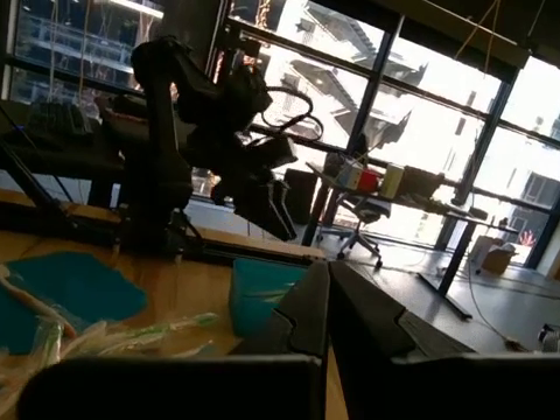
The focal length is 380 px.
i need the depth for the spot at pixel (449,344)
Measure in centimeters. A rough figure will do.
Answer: 6 centimeters
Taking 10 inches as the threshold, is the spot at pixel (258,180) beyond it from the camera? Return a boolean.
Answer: True
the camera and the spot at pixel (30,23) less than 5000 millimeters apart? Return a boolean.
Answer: True
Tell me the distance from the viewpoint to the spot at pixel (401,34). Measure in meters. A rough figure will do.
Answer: 3.51 meters
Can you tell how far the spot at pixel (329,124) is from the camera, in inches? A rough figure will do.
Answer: 144 inches
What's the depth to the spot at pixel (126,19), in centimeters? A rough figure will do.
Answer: 319 centimeters
